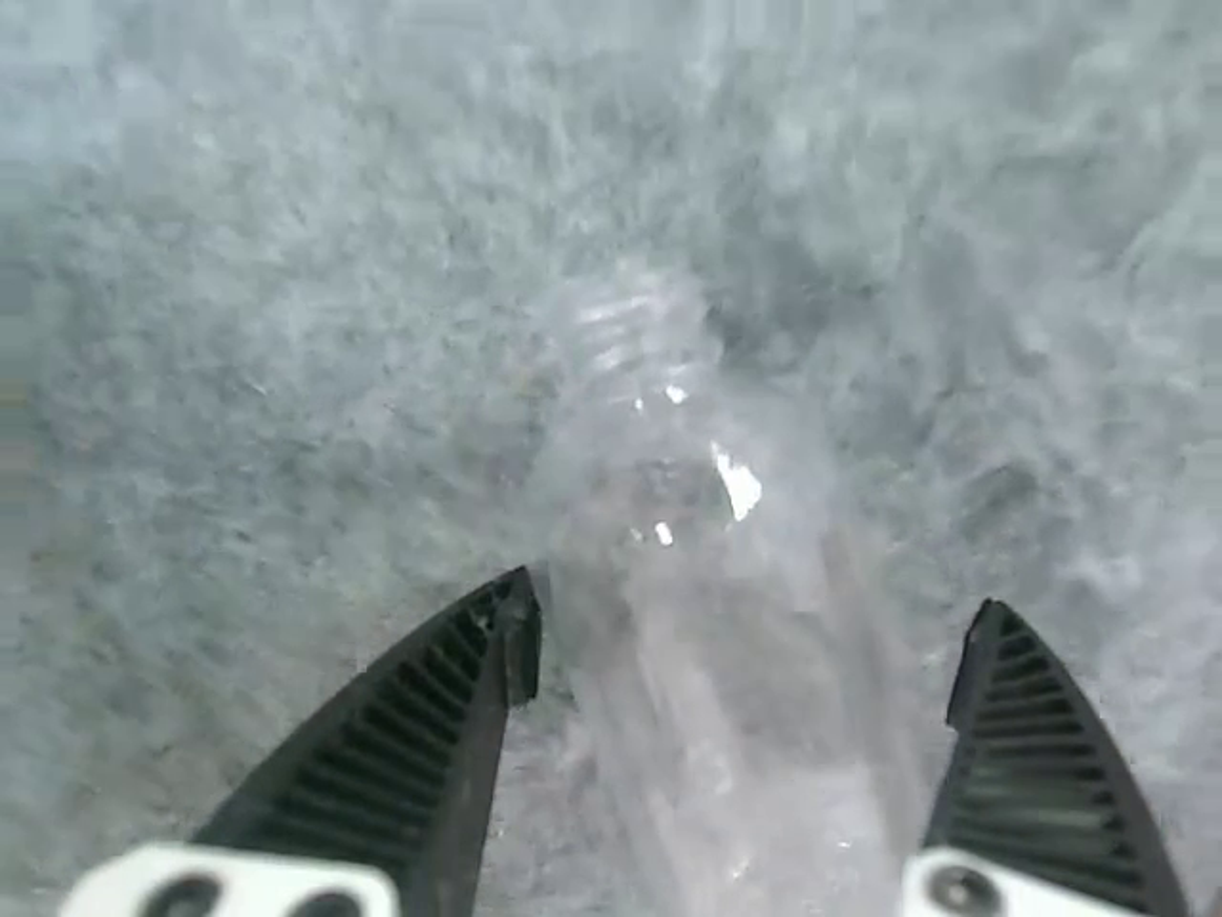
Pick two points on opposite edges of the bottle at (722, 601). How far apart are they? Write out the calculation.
True span ≈ 4.7 cm
Edge pixels: (562, 655), (825, 568)
Apparent span = √((825 - 562)² + (655 - 568)²) = 277 px
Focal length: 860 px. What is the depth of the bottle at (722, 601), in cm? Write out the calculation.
Depth = focal length · true span / apparent span = 860 · 4.7 / 277 = 14.6 cm
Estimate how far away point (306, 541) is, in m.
0.137
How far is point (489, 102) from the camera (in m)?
0.124
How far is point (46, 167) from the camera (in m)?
0.120
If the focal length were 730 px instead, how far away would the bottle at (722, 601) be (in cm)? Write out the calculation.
Depth = focal length · true span / apparent span = 730 · 4.7 / 277 = 12.4 cm
